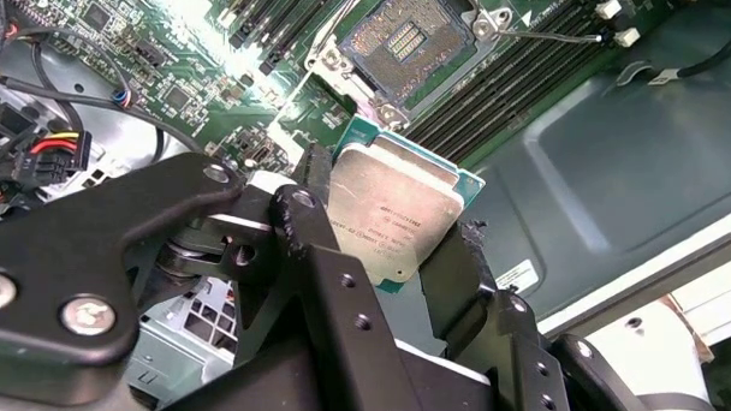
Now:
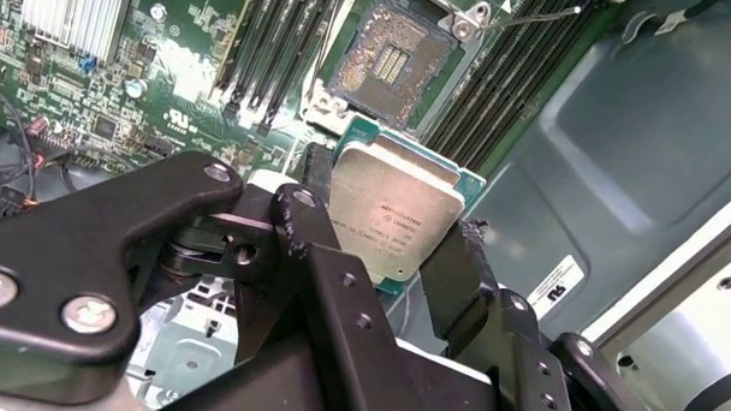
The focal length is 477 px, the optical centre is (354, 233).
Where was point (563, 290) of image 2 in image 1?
[515, 289]
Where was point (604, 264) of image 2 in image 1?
[559, 273]
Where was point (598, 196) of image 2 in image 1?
[565, 213]
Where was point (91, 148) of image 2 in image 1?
[75, 34]
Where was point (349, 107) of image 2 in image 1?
[354, 70]
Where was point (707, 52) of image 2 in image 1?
[689, 111]
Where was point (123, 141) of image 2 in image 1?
[112, 37]
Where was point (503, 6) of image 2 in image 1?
[523, 18]
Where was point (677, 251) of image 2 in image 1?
[631, 272]
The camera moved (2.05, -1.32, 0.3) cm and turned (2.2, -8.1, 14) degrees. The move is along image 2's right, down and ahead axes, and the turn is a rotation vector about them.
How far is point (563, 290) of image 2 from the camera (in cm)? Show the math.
Match in image 1: (515, 289)
Lens distortion: small
Without the rotation = (515, 289) rotated by (-2.2, 8.1, -14) degrees = (607, 260)
Disparity in x = 607 - 563 = 44 px
Pixels from centre = 607 - 354 = 253 px
Depth = (focal length * move right - pixels from centre * move ahead) / disparity = (477 * 2.05 - 253 * 0.3) / 44 = (977.85 - 75.9) / 44 = 901.95 / 44 = 20.5 cm
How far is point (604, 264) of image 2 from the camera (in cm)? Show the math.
Match in image 1: (559, 273)
Lens distortion: small
Without the rotation = (559, 273) rotated by (-2.2, 8.1, -14) degrees = (651, 232)
Disparity in x = 651 - 604 = 47 px
Pixels from centre = 651 - 354 = 297 px
Depth = (focal length * move right - pixels from centre * move ahead) / disparity = (477 * 2.05 - 297 * 0.3) / 47 = (977.85 - 89.1) / 47 = 888.75 / 47 = 18.9 cm
